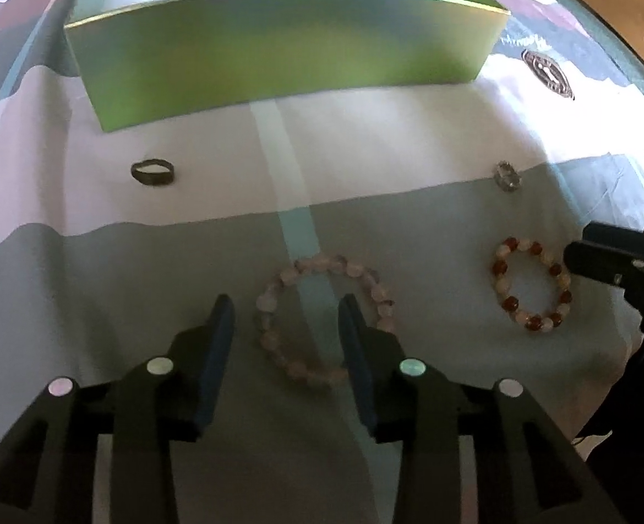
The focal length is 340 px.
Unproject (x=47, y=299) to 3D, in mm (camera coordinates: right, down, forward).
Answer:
(-117, 21, 111)

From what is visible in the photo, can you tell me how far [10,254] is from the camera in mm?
111

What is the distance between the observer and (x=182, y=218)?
0.465 feet

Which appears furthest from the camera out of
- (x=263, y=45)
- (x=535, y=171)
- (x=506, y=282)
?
(x=535, y=171)

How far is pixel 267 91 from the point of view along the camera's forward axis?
17.3 cm

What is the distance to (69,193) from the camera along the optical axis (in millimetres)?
133

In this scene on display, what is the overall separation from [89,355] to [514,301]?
0.651 feet

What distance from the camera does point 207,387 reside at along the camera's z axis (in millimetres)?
78

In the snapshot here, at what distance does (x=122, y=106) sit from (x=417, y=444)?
0.612 ft

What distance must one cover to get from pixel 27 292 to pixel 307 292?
12.8cm

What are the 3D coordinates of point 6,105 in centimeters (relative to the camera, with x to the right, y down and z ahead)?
(-22.3, -10.3, 14.1)

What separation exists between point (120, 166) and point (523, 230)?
0.230m

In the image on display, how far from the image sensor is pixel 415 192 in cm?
17.2

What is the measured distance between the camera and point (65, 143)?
14.2 centimetres

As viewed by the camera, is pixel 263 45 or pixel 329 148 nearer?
pixel 263 45

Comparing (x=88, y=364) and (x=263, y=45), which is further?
(x=263, y=45)

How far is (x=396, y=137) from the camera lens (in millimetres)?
186

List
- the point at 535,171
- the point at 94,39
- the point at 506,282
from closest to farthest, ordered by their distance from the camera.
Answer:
the point at 94,39 → the point at 506,282 → the point at 535,171

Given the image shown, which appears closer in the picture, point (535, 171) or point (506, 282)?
point (506, 282)

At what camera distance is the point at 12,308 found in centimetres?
10.5

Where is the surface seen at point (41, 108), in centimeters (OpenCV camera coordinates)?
(-17.1, -8.8, 13.7)

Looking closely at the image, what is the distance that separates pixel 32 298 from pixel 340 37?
0.202m

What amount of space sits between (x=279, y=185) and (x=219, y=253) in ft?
0.147
